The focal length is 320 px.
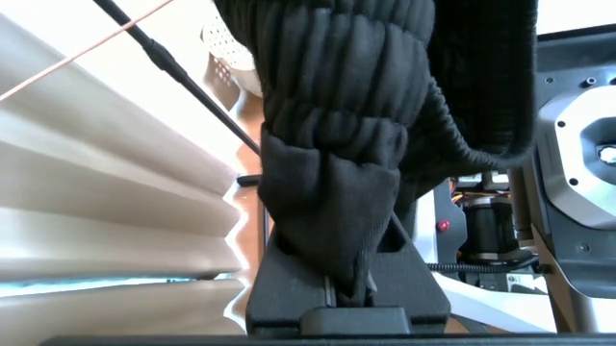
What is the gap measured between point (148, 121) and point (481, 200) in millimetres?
923

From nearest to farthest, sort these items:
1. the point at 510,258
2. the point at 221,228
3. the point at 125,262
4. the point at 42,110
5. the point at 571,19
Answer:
the point at 571,19, the point at 42,110, the point at 125,262, the point at 510,258, the point at 221,228

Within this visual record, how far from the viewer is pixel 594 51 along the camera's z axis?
1.110 feet

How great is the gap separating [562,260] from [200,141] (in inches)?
36.59

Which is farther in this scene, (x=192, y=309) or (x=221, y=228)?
(x=221, y=228)

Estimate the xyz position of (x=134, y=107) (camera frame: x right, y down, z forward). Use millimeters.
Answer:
(-388, -152, 708)

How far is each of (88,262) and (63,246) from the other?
5.7cm

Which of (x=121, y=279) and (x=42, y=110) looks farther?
(x=121, y=279)

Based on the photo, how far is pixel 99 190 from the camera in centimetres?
62.2

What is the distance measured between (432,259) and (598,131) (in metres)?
0.61

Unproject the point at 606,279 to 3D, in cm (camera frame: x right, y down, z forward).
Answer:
(27.4, 9.6, 28.2)

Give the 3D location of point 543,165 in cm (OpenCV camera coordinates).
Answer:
(25.1, -0.8, 32.6)

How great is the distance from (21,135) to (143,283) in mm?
399

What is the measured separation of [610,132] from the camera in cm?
31.6

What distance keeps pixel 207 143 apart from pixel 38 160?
1.806 feet

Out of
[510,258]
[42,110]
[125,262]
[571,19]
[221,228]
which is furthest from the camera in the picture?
[221,228]

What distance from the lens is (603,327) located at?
0.867 ft

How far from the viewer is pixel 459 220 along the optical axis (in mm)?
881

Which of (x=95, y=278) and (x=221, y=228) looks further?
(x=221, y=228)

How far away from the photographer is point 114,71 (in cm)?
65.4

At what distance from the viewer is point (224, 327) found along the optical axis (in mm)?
1044

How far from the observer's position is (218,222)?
1125 mm

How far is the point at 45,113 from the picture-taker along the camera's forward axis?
0.52 meters
